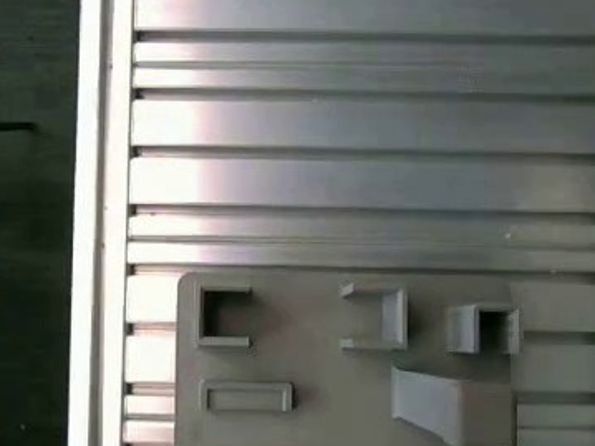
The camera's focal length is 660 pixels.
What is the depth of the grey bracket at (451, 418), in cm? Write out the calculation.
Physical size ≈ 2.9 cm
Endpoints: (447, 444), (457, 380)
Apparent size = sqrt((457 - 447)^2 + (444 - 380)^2) = 65 px
Distance = focal length * physical size / apparent size = 660 * 2.9 / 65 = 29.4 cm
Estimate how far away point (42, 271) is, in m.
1.29
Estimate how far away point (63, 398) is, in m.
1.27
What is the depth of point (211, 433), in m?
0.43
